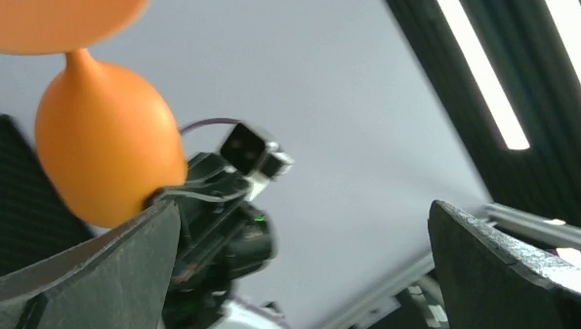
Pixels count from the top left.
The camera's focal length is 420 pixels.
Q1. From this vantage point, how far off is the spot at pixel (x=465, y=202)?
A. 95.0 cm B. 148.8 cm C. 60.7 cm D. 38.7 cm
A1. A. 95.0 cm

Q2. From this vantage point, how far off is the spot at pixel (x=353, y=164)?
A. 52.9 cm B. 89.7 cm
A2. B. 89.7 cm

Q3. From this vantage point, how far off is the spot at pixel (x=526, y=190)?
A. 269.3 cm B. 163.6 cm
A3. A. 269.3 cm

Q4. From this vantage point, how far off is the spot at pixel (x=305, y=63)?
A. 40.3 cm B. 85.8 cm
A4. B. 85.8 cm

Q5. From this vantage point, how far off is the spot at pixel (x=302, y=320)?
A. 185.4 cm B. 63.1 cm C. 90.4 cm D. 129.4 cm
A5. C. 90.4 cm

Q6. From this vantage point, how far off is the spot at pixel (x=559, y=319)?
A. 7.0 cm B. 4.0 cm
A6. A. 7.0 cm

